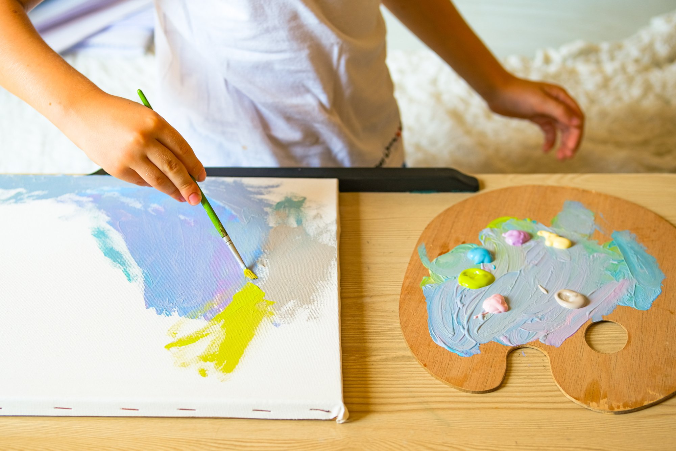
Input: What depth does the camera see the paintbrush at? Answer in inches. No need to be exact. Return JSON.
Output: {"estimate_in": 22}
